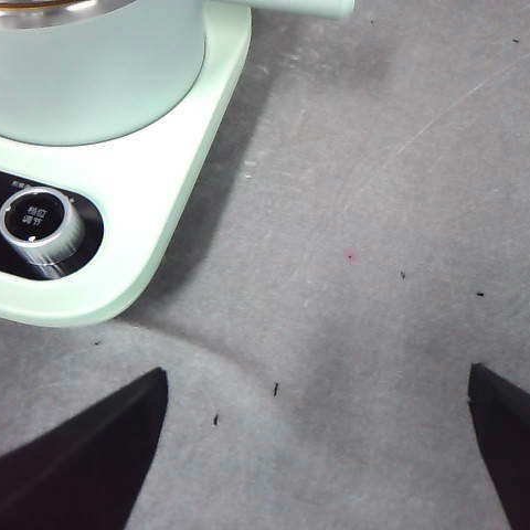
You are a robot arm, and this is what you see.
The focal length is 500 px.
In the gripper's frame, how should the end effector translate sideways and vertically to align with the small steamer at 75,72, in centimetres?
Left by 11.2 centimetres, then up by 7.1 centimetres.
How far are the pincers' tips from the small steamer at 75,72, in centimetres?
About 19.4 centimetres.
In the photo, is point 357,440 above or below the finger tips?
Below.
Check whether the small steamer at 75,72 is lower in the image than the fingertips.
No.
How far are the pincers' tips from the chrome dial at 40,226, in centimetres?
About 17.5 centimetres.
